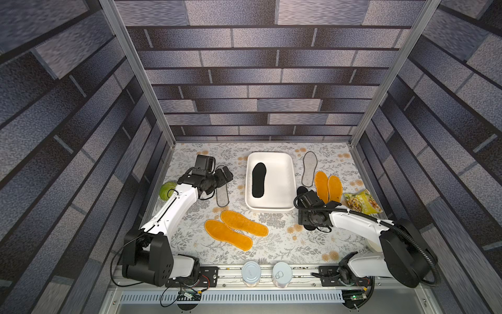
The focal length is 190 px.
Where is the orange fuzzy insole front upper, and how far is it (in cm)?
(233, 220), 90.1 cm
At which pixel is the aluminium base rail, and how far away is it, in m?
(329, 287), 0.733 m
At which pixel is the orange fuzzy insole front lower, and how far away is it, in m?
(216, 230), 0.872 m
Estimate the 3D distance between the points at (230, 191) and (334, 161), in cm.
64.0
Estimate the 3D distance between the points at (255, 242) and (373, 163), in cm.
79.1
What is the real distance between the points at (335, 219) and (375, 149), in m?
0.662
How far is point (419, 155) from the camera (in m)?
0.772
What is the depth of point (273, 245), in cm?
83.3
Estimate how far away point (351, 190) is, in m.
1.012
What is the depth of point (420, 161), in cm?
76.7
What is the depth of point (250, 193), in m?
0.995
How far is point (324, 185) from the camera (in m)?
1.018
